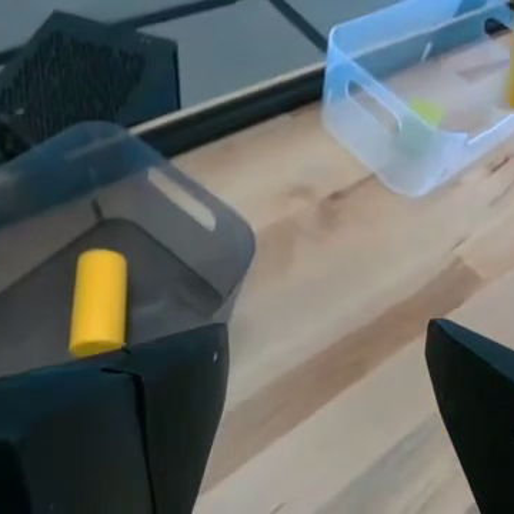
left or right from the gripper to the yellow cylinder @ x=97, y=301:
left
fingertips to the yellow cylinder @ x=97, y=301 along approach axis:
15.1cm
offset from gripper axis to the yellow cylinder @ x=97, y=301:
12.2cm to the left, then 6.0cm down
